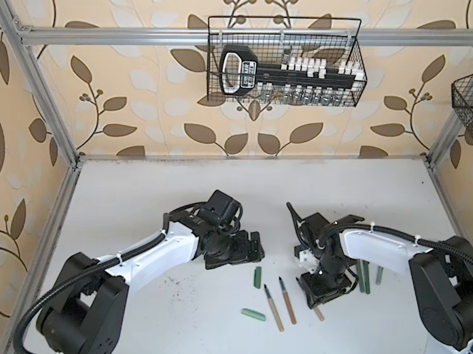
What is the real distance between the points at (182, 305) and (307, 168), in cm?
59.8
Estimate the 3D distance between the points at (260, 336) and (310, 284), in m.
0.180
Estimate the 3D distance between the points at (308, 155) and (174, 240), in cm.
76.8
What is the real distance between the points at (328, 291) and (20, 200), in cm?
82.1
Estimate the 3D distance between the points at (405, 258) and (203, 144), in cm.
81.9
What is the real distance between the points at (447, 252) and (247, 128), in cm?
75.3
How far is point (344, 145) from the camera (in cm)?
123.8
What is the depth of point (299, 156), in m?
1.262
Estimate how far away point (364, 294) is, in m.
0.935
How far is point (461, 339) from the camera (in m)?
0.499
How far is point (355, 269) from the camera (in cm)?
96.7
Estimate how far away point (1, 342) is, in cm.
91.7
